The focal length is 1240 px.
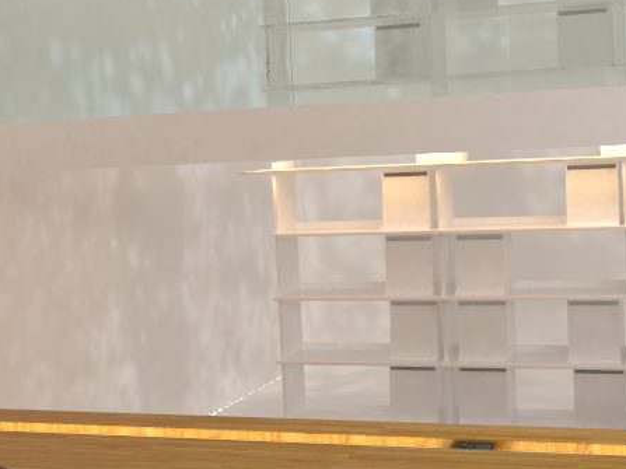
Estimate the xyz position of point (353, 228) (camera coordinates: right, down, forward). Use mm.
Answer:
(211, -32, 6508)

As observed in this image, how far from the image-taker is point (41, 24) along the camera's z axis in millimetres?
5567

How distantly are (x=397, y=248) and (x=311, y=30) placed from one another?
61.4 inches

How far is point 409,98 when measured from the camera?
5040 millimetres

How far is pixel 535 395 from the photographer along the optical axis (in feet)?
29.7

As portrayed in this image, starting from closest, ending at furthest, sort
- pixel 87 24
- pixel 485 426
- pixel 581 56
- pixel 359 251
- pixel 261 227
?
pixel 485 426 < pixel 581 56 < pixel 87 24 < pixel 261 227 < pixel 359 251

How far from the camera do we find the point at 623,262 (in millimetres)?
9962

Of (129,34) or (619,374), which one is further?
(619,374)

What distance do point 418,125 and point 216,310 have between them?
4.31m

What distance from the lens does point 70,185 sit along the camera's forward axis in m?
7.05

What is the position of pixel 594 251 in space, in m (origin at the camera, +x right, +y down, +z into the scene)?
(2.25, 0.13, 10.02)

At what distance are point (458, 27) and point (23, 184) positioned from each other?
8.98 ft

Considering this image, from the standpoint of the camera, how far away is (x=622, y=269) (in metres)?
9.97

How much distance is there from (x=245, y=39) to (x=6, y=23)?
119 centimetres

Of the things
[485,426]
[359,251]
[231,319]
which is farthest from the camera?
[359,251]

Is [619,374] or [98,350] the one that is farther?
[98,350]

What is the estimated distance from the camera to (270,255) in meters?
10.0

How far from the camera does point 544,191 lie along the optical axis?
10111 millimetres

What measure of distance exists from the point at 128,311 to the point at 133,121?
2574mm

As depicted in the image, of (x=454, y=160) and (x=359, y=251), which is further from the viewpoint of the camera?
(x=359, y=251)

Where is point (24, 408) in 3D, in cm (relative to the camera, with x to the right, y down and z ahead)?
(-152, 91, 657)

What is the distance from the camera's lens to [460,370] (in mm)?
6288

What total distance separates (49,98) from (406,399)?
7.70 feet
